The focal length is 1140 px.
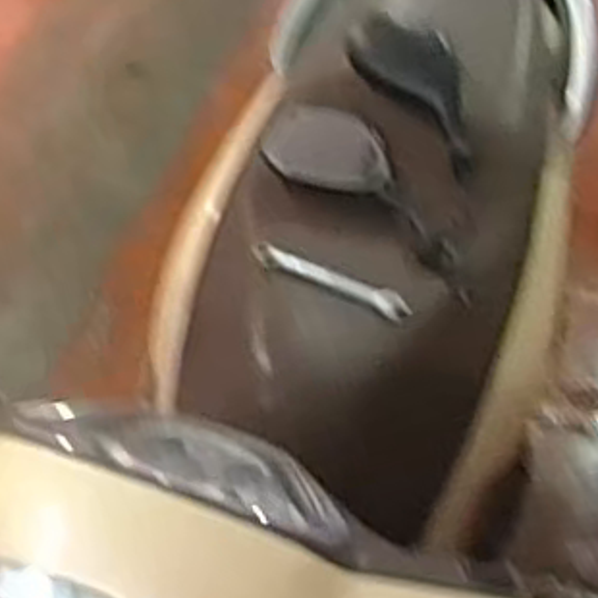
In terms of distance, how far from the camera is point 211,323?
3.983 feet

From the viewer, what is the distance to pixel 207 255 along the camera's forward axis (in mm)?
1291

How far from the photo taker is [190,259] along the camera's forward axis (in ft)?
4.313

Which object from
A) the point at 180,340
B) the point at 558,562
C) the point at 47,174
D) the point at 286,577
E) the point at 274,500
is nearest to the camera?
the point at 286,577

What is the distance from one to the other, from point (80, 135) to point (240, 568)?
1.735 meters

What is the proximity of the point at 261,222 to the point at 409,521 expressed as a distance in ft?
1.087

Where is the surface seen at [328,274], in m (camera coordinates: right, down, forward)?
(0.029, -0.025, 1.152)

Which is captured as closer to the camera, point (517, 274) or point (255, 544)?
point (255, 544)

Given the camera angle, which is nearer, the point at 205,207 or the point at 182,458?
the point at 182,458

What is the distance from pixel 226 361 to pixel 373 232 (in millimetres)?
200

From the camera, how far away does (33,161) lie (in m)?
2.186

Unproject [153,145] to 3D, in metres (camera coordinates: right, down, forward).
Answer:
(-0.295, -0.312, 2.286)

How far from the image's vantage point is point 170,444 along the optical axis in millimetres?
730

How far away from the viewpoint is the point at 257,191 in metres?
1.213

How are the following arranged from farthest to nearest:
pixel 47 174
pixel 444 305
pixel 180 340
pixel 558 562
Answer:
pixel 47 174 > pixel 558 562 > pixel 180 340 > pixel 444 305

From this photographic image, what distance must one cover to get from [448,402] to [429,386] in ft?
0.089

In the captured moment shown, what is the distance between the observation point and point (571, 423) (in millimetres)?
2017

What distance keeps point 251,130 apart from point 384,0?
27.8cm

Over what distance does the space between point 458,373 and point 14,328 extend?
42.43 inches

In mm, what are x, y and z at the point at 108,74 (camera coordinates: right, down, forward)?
(-430, -511, 2529)

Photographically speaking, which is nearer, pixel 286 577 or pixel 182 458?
pixel 286 577

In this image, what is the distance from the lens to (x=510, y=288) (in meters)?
1.182

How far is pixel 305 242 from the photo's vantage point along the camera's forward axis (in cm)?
117.8
